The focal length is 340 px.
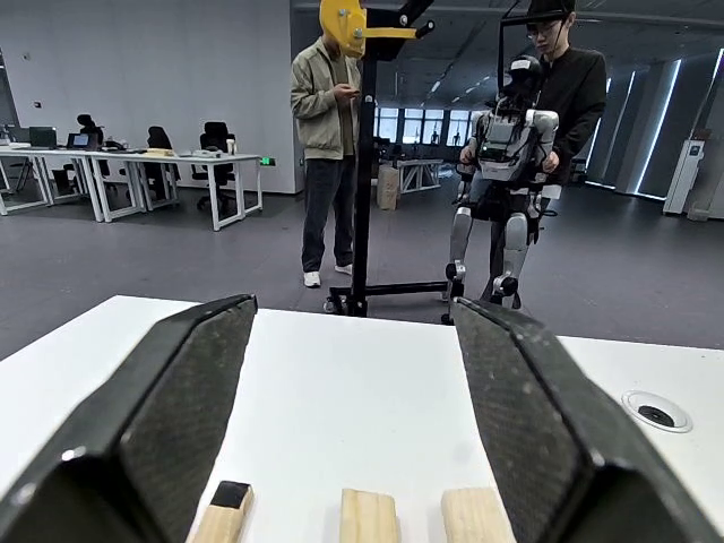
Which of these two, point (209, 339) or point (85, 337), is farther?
point (85, 337)

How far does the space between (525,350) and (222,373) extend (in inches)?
2.55

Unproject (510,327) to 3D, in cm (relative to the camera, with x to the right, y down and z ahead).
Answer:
(3.0, 0.8, 7.0)

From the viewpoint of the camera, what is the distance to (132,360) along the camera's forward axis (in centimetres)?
6.1

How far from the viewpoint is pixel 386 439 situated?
11.66 inches

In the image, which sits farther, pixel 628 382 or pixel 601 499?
pixel 628 382

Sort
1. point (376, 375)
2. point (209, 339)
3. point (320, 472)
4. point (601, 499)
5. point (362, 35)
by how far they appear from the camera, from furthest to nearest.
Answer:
point (362, 35) → point (376, 375) → point (320, 472) → point (209, 339) → point (601, 499)

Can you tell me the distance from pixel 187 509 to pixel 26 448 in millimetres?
330

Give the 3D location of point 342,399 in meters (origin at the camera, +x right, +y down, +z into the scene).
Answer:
(-0.021, 0.109, 0.338)

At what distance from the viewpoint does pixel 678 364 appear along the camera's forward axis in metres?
0.415

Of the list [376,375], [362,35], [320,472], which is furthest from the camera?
[362,35]

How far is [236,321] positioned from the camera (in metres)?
0.088

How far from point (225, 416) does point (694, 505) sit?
0.083 meters

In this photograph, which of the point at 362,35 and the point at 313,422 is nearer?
the point at 313,422

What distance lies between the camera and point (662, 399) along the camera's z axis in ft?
1.169

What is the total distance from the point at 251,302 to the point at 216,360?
2.6 centimetres

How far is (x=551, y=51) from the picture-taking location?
45.03 inches

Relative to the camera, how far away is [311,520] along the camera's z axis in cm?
23.2

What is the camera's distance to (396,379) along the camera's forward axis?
0.371 meters

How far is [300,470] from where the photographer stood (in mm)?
266

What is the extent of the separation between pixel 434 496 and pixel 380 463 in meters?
0.047

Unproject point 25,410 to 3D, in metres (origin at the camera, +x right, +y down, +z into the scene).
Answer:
(-0.309, 0.110, 0.309)
